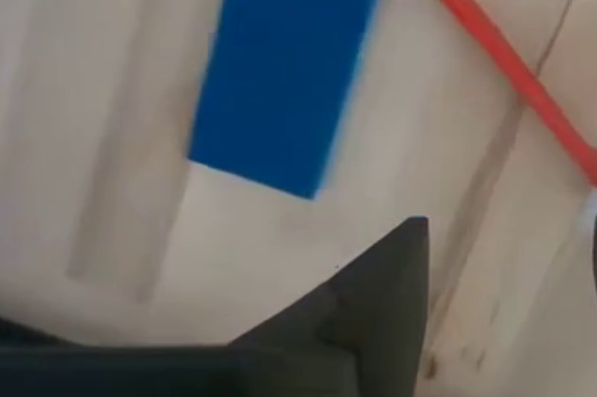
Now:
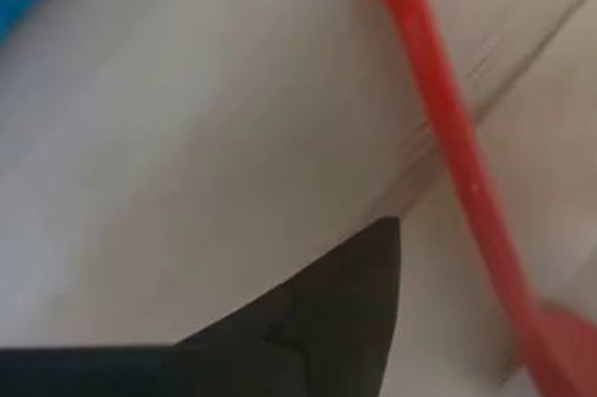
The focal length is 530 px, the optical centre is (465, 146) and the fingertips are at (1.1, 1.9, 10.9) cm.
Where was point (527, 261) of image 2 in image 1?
[584, 132]
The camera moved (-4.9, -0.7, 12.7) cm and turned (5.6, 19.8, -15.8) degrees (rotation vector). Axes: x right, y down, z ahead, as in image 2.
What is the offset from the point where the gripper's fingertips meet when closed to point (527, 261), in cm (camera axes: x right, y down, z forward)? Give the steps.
In image 1: (584, 132)
Lens distortion: small
Corrected for the turn = (584, 132) rotated by (-5.6, -19.8, 15.8) degrees = (393, 191)
Parallax in x = 393 - 527 = -134 px
Pixels from centre = 393 - 465 = -72 px
Depth = (focal length · move right - pixels from centre · move ahead) / parallax = (530 · (-4.9) - (-72) · 12.7) / (-134) = (-2597 - (-914.4)) / (-134) = -1682.6 / (-134) = 12.6 cm
Right of the camera = (x - centre x) · depth / focal length = (527 - 465) · 12.6 / 530 = 1.5 cm
Down from the camera = (y - centre y) · depth / focal length = (261 - 146) · 12.6 / 530 = 2.7 cm
From the fingertips = (right, down, depth) - fingertips = (1.5, 2.7, 12.6) - (1.1, 1.9, 10.9) = (0.4, 0.8, 1.7) cm
Between the fingers? maybe
